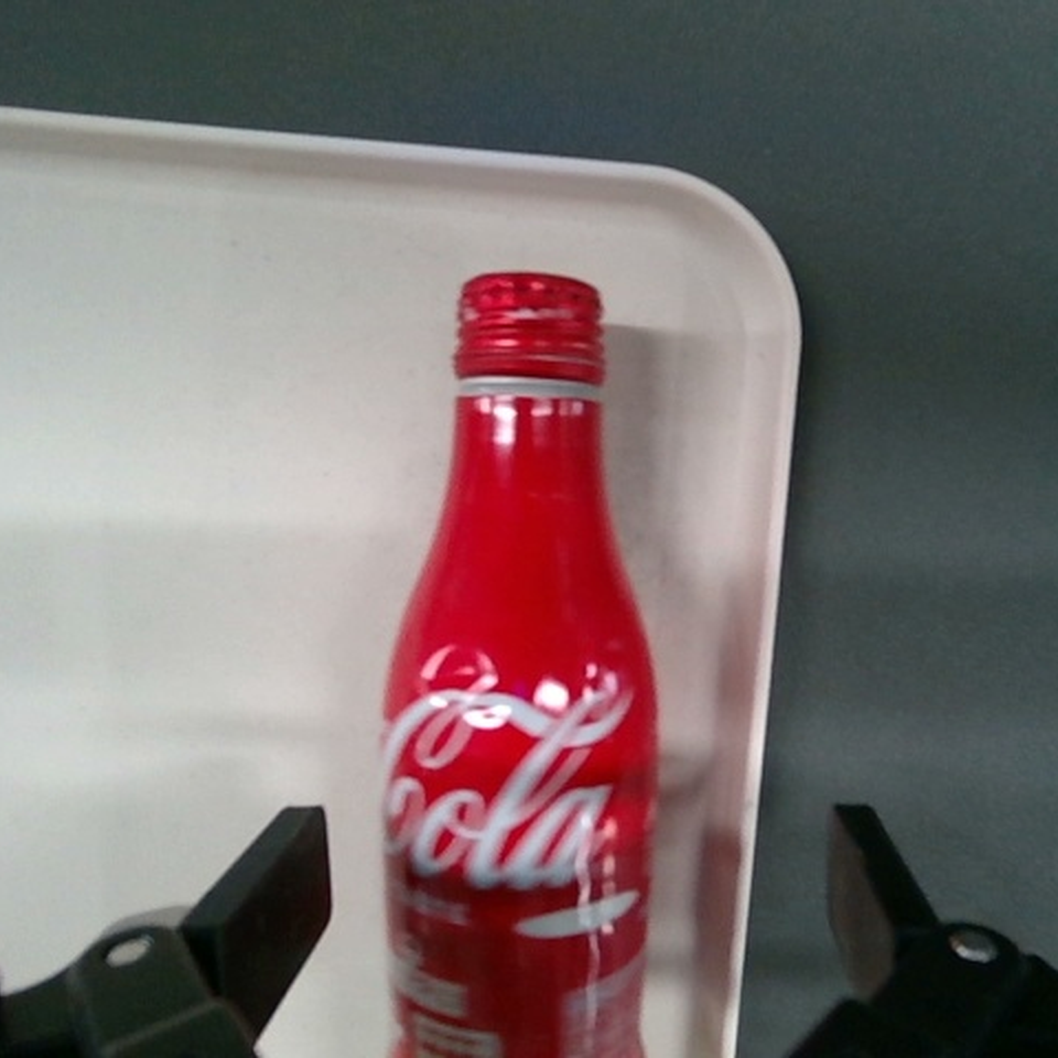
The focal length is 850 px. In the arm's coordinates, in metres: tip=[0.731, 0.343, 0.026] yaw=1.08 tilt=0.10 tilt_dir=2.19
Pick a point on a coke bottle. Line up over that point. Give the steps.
Coke bottle: at (521, 728)
Where the gripper would land: (569, 822)
Gap right in the image: about -0.006 m
Gap up in the image: about 0.023 m
Image right, in the arm's axes = (cos(yaw), sin(yaw)) = (cos(1.08), sin(1.08)) = (0.471, 0.882)
Image up, in the arm's axes = (-sin(yaw), cos(yaw)) = (-0.882, 0.471)
Move = gap right * image right + gap up * image up = -0.006 * (0.471, 0.882) + 0.023 * (-0.882, 0.471) = (-0.023, 0.006) m
Target = tip + move = (0.731, 0.343) + (-0.023, 0.006) = (0.708, 0.349) m
Length of the move = sqrt((-0.023)^2 + 0.006^2) = 0.024 m
Lined up to begin with (within 0.02 m)? 0.024 >= 0.02, so no
